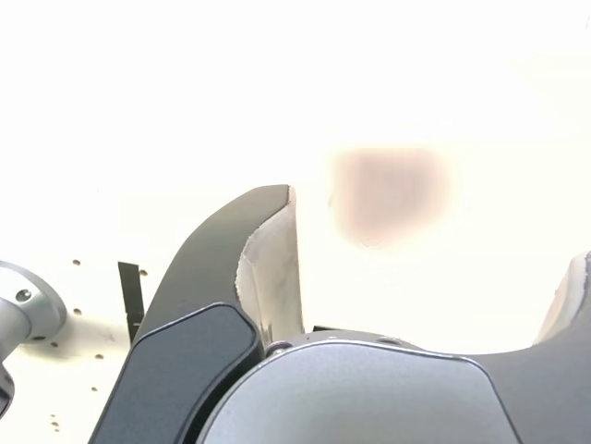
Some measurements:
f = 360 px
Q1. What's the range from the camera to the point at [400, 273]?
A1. 312 mm

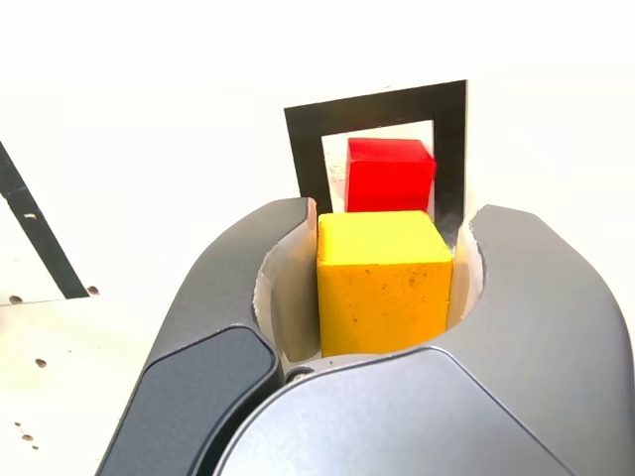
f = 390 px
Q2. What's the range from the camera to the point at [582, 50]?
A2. 192 mm

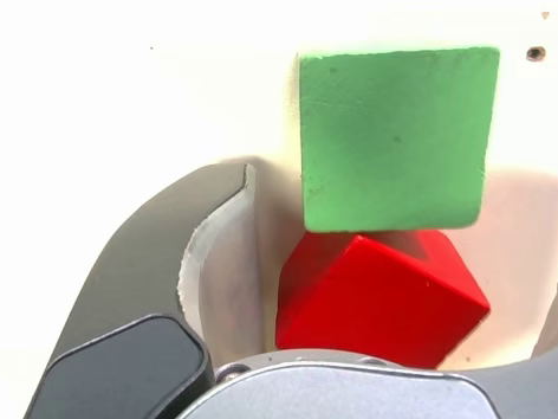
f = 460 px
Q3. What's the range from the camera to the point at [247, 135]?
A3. 143 mm

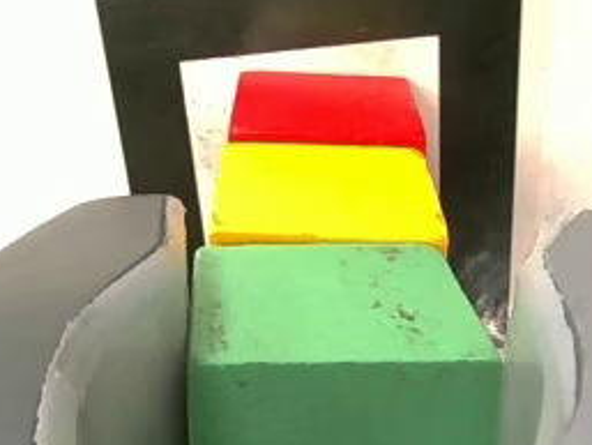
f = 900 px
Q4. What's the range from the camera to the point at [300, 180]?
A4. 170 mm

